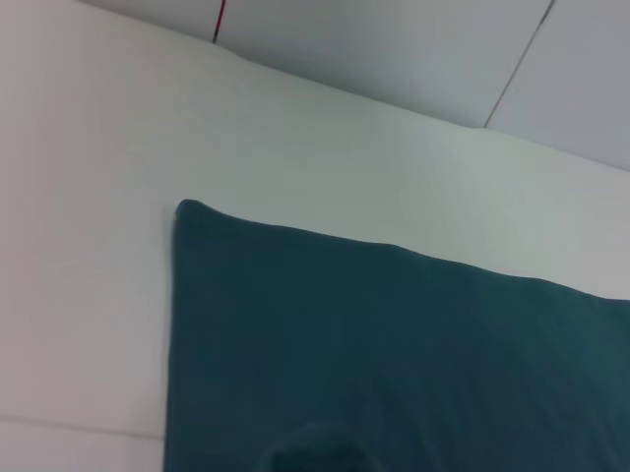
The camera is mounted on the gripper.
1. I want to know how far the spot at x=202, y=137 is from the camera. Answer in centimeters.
I'd say 54 centimeters.
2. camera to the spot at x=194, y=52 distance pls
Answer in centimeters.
The spot at x=194, y=52 sits about 70 centimeters away.
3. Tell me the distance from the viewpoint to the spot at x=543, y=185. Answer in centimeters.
Its depth is about 74 centimeters.
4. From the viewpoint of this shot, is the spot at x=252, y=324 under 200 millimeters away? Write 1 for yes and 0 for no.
0
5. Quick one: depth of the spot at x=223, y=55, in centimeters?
It's about 73 centimeters away.
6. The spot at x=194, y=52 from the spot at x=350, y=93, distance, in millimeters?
Just about 202 millimeters.
